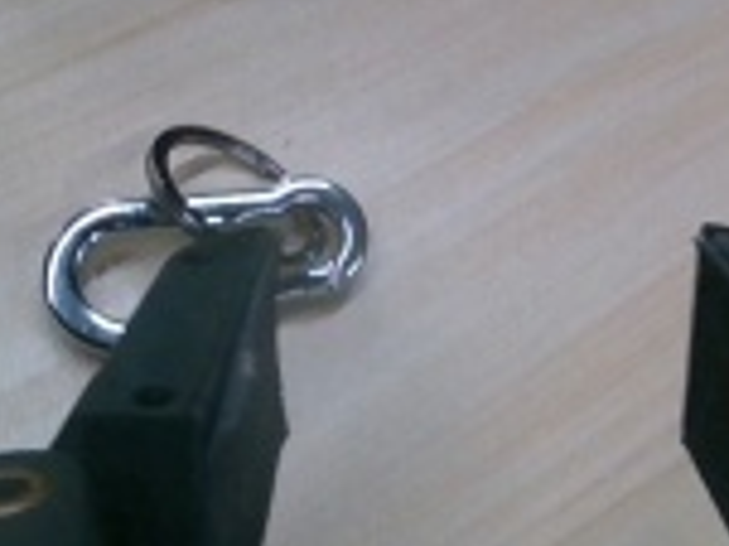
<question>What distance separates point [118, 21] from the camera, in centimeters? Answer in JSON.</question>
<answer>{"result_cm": 17.7}</answer>
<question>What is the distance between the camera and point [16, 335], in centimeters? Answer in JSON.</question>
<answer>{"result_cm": 15.4}</answer>
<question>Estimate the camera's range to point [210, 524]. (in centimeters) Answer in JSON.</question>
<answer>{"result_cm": 7.5}</answer>
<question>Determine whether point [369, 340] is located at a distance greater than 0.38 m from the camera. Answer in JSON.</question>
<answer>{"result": false}</answer>
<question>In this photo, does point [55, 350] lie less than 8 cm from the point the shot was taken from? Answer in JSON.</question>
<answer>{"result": false}</answer>
